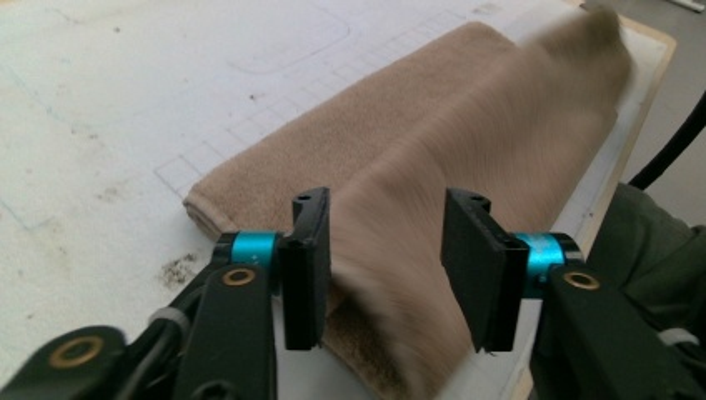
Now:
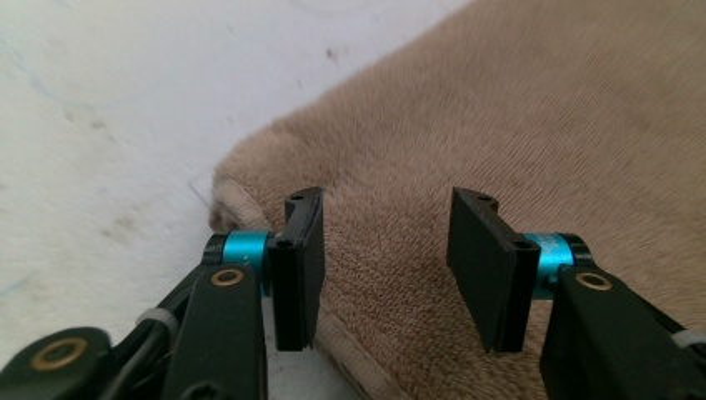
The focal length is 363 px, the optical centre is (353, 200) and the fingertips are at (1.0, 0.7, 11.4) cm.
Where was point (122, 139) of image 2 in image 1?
[110, 145]
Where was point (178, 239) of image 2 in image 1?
[145, 200]
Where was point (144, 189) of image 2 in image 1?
[124, 173]
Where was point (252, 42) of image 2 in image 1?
[200, 89]
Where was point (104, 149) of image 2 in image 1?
[97, 150]
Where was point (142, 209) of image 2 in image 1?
[123, 184]
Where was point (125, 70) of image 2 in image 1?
[112, 105]
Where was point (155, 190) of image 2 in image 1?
[131, 174]
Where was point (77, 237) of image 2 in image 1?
[80, 199]
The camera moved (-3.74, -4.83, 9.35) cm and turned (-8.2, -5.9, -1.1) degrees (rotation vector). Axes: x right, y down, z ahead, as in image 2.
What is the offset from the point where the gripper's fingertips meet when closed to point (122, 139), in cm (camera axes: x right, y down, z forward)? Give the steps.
Same point in image 1: (110, 145)
Lens distortion: small
Corrected for the turn = (110, 145) rotated by (8.2, 5.9, 1.1) degrees = (156, 91)
Disparity in y = 91 - 139 = -48 px
Pixels from centre = 91 - 200 = -109 px
Depth = (focal length * move down - pixels from centre * move ahead) / disparity = (363 * (-4.83) - (-109) * 9.35) / (-48) = (-1753.29 - (-1019.15)) / (-48) = -734.14 / (-48) = 15.3 cm
Right of the camera = (x - centre x) * depth / focal length = (122 - 353) * 15.3 / 363 = -9.7 cm
Down from the camera = (y - centre y) * depth / focal length = (139 - 200) * 15.3 / 363 = -2.6 cm
Offset = (right, down, depth) - fingertips = (-9.7, -2.6, 15.3) - (1.0, 0.7, 11.4) = (-10.7, -3.3, 3.9) cm
Would the fingertips close on that exact spot? no
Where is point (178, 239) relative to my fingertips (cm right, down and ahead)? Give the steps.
Same point in image 1: (145, 200)
Lens distortion: small
Corrected for the turn = (145, 200) rotated by (8.2, 5.9, 1.1) degrees = (191, 145)
Disparity in y = 145 - 239 = -94 px
Pixels from centre = 145 - 200 = -55 px
Depth = (focal length * move down - pixels from centre * move ahead) / disparity = (363 * (-4.83) - (-55) * 9.35) / (-94) = (-1753.29 - (-514.25)) / (-94) = -1239.04 / (-94) = 13.2 cm
Right of the camera = (x - centre x) * depth / focal length = (178 - 353) * 13.2 / 363 = -6.4 cm
Down from the camera = (y - centre y) * depth / focal length = (239 - 200) * 13.2 / 363 = 1.4 cm
Offset = (right, down, depth) - fingertips = (-6.4, 1.4, 13.2) - (1.0, 0.7, 11.4) = (-7.4, 0.7, 1.8) cm
Would the fingertips close on that exact spot? no
